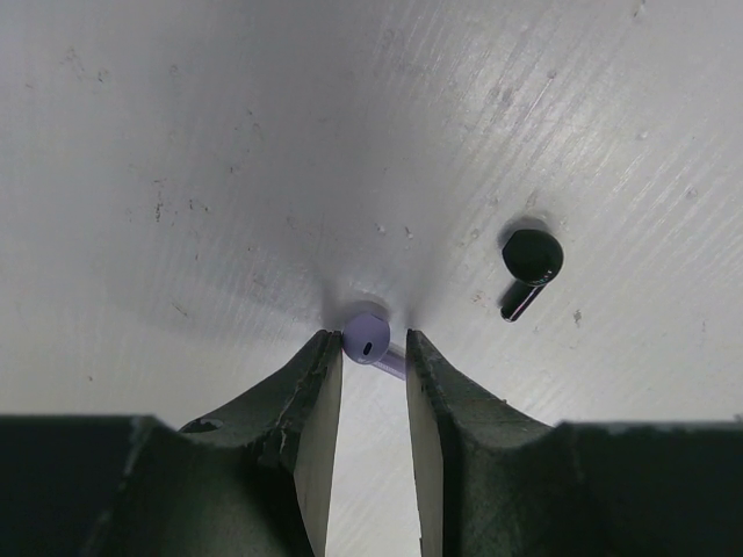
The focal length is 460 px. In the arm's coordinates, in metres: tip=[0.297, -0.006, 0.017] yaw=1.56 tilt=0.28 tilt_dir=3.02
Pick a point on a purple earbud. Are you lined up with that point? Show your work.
Purple earbud: pixel (367, 347)
Going straight down, the gripper lands at: (372, 338)
Gap right in the image ≈ -0.002 m
Gap up in the image ≈ -0.001 m
Image right, in the arm's axes = (cos(yaw), sin(yaw)) = (cos(1.56), sin(1.56)) = (0.011, 1.000)
Image up, in the arm's axes = (-sin(yaw), cos(yaw)) = (-1.000, 0.011)
Move = gap right × image right + gap up × image up = -0.002 × (0.011, 1.000) + (-0.001) × (-1.000, 0.011) = (0.001, -0.002) m
Target = tip + move = (0.297, -0.006) + (0.001, -0.002) = (0.298, -0.008) m
Distance to move = √(0.001² + (-0.002)²) = 0.002 m
Lined up (within 0.02 m)? 0.002 < 0.02, so yes
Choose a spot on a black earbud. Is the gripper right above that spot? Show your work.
Black earbud: pixel (532, 252)
Going straight down, the gripper lands at: (372, 338)
Gap right in the image ≈ 0.045 m
Gap up in the image ≈ 0.034 m
Image right, in the arm's axes = (cos(yaw), sin(yaw)) = (cos(1.56), sin(1.56)) = (0.011, 1.000)
Image up, in the arm's axes = (-sin(yaw), cos(yaw)) = (-1.000, 0.011)
Move = gap right × image right + gap up × image up = 0.045 × (0.011, 1.000) + 0.034 × (-1.000, 0.011) = (-0.034, 0.045) m
Target = tip + move = (0.297, -0.006) + (-0.034, 0.045) = (0.263, 0.039) m
Distance to move = √((-0.034)² + 0.045²) = 0.056 m
Lined up (within 0.02 m)? 0.056 ≥ 0.02, so no
